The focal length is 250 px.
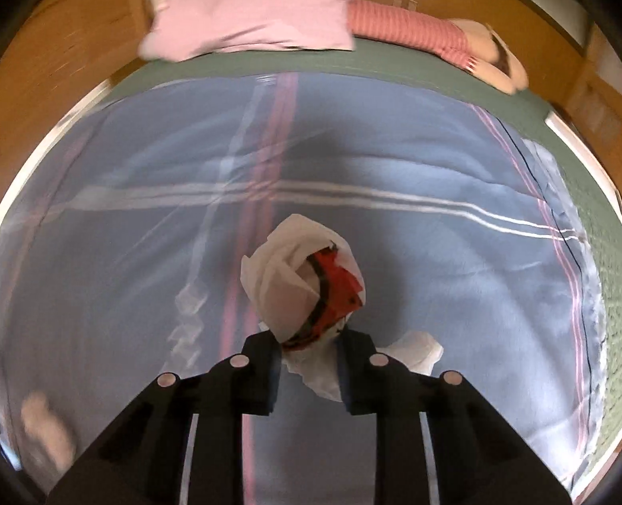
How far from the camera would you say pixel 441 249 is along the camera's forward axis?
173 millimetres

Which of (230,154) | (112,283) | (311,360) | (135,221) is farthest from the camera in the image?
(230,154)

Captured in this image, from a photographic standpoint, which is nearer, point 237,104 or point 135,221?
point 135,221

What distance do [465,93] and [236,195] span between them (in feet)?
1.677

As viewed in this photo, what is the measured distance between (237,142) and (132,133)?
18.4 cm

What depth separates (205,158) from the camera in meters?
0.215

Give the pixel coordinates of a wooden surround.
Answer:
[54, 73]

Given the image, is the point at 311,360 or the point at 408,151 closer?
the point at 311,360

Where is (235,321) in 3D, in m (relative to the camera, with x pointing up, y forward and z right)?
(-0.043, 0.146, -0.047)

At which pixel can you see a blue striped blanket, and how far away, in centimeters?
(433, 192), 20.2 centimeters

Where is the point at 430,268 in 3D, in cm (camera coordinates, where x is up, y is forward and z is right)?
(-1.2, 16.5, 8.8)

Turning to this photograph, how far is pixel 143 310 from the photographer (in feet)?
0.471

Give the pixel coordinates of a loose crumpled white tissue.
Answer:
(421,350)

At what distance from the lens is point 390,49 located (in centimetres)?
46.8

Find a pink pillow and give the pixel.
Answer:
(249,25)

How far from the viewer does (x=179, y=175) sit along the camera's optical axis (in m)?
0.204

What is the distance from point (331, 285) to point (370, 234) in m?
0.099

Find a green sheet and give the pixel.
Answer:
[593,216]

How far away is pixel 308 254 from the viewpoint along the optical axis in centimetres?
9.2

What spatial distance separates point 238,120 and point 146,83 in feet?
1.222

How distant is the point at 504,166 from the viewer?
23.7 cm

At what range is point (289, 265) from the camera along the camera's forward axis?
9.1cm
